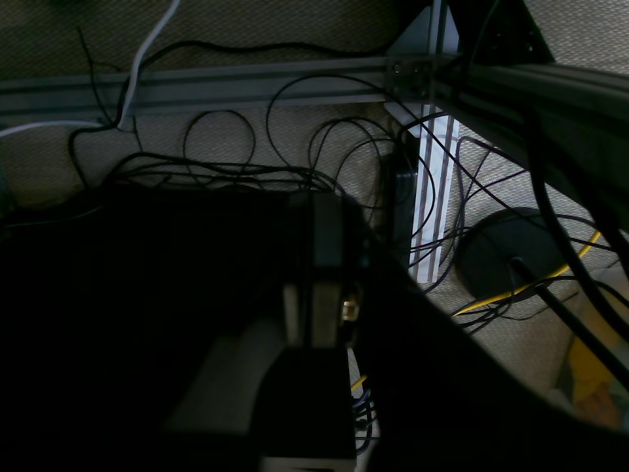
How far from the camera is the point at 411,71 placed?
51.4cm

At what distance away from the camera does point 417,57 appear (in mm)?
510

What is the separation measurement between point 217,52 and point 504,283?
665mm

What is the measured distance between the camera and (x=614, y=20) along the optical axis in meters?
0.562

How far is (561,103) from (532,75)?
52 millimetres

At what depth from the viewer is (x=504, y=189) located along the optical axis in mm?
656

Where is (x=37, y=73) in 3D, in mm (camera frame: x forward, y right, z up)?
(593, -460, 269)

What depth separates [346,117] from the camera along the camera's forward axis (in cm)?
61.8

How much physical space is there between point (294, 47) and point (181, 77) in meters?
0.181

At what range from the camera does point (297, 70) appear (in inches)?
21.18

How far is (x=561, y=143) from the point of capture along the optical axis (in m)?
0.227

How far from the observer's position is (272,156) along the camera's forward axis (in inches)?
25.83

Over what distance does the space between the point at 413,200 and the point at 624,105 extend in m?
0.446

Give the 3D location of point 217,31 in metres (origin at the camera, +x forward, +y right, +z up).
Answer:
(0.556, -0.151, 0.317)

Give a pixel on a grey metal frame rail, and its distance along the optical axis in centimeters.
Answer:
(188,86), 55.1 centimeters
